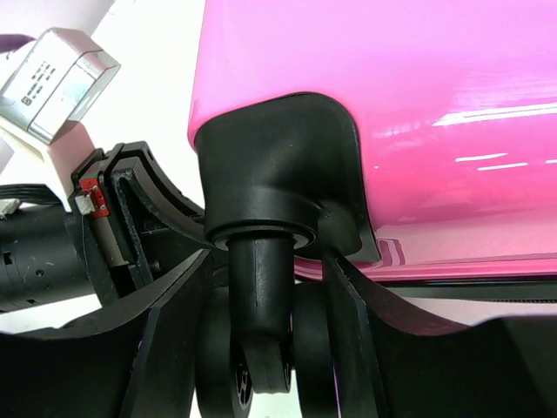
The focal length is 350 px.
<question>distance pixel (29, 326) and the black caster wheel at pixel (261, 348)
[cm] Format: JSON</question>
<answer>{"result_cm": 46.3}</answer>
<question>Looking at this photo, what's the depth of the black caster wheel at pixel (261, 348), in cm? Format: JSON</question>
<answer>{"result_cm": 11.5}</answer>
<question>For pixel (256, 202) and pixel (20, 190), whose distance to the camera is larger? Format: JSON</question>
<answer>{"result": "pixel (20, 190)"}</answer>
